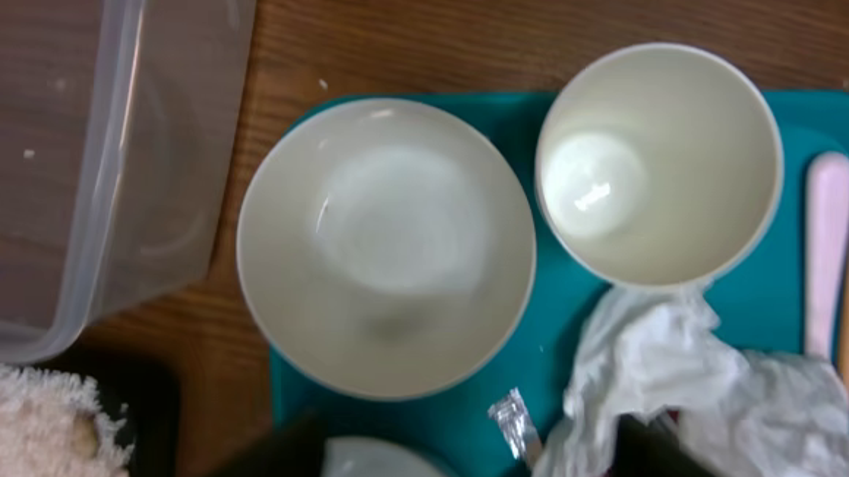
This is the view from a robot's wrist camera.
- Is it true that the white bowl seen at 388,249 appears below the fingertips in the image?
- Nope.
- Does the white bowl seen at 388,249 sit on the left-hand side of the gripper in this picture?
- Yep.
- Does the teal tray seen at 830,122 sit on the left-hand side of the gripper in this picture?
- Nope.
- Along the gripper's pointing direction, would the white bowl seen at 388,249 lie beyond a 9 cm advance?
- Yep.
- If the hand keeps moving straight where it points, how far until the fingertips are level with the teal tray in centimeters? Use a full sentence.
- Along the tool axis, the teal tray sits beyond the tool tip by 15 cm.
